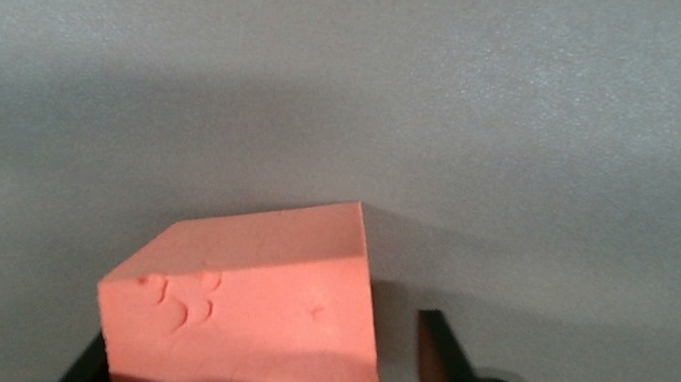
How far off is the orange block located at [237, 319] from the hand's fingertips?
5.5 cm
